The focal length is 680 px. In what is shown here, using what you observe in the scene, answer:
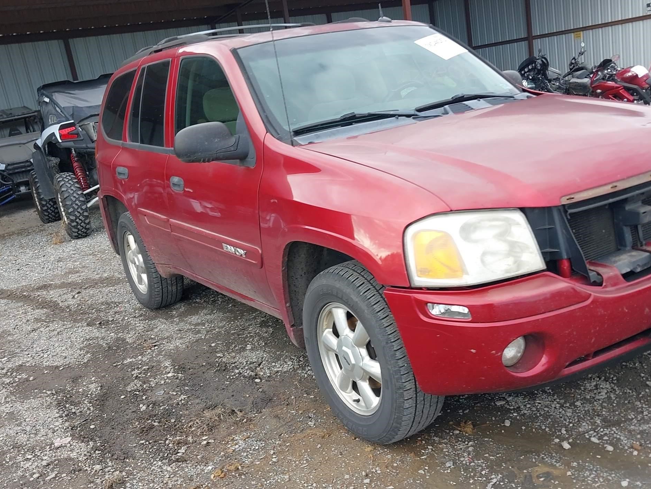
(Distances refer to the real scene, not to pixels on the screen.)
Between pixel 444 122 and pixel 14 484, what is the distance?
2519 millimetres

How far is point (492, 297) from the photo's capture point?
7.26 ft

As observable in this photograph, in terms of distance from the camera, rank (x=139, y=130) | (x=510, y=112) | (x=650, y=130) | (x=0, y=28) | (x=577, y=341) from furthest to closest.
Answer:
(x=0, y=28), (x=139, y=130), (x=510, y=112), (x=650, y=130), (x=577, y=341)

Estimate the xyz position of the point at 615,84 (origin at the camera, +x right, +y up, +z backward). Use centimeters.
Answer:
(457, 251, -1062)

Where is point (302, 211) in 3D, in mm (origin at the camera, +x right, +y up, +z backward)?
(-91, 133, -2782)

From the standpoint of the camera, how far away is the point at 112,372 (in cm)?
415

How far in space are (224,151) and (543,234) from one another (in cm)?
148

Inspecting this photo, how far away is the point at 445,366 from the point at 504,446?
62 cm

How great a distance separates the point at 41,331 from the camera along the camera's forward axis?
5.21 meters

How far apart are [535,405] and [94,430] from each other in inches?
85.4

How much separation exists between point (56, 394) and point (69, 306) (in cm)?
193

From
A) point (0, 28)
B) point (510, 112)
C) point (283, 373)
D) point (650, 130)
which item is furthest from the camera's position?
point (0, 28)

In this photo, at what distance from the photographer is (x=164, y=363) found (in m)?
4.16

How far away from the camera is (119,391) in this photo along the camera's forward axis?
3.85 meters

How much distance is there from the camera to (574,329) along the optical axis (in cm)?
223

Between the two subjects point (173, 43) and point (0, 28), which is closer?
point (173, 43)

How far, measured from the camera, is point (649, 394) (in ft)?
9.50

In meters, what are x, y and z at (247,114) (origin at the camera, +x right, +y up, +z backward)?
(-0.36, 0.60, -3.19)

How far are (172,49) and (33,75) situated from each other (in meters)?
14.9

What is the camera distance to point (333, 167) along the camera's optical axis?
2669 millimetres

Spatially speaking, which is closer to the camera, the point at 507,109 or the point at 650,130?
the point at 650,130

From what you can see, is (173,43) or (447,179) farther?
(173,43)

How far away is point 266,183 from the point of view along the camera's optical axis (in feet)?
9.89
